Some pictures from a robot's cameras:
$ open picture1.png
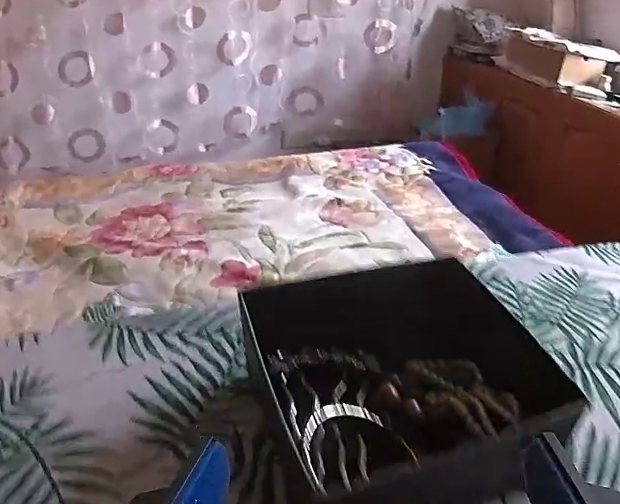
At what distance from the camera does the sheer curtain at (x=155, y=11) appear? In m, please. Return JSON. {"value_m": 1.7}
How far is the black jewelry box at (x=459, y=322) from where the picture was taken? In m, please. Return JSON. {"value_m": 0.3}
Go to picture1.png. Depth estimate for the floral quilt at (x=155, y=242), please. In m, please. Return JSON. {"value_m": 1.0}
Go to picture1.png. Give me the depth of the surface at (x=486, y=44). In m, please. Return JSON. {"value_m": 1.9}
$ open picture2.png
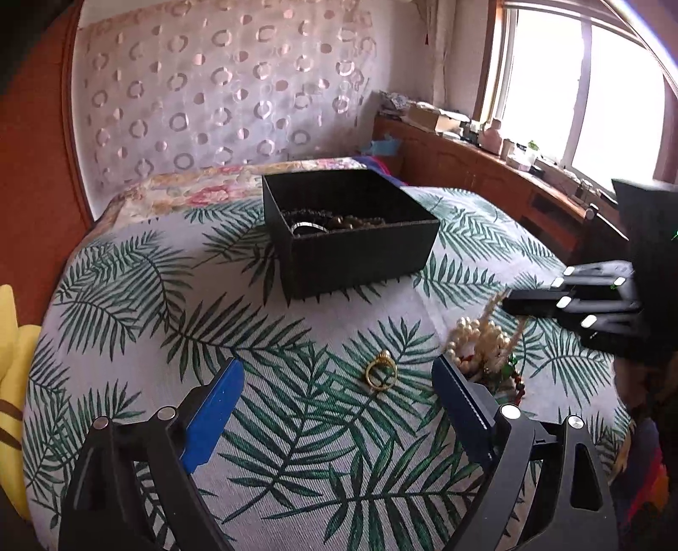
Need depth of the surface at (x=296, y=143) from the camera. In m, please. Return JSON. {"value_m": 1.8}
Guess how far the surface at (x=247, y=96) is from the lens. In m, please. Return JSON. {"value_m": 1.4}
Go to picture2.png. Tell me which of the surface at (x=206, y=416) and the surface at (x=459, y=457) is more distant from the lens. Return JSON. {"value": "surface at (x=459, y=457)"}
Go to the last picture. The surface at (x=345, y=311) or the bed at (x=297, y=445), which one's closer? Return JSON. {"value": "bed at (x=297, y=445)"}
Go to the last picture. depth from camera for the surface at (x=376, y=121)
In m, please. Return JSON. {"value_m": 1.9}
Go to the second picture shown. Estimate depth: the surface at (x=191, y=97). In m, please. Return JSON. {"value_m": 1.2}
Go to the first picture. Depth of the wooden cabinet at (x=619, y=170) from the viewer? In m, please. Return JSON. {"value_m": 1.3}
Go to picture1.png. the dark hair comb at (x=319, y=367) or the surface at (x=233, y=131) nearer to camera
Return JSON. {"value": "dark hair comb at (x=319, y=367)"}
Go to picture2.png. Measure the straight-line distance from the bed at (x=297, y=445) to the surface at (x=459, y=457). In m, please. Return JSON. {"value_m": 0.1}
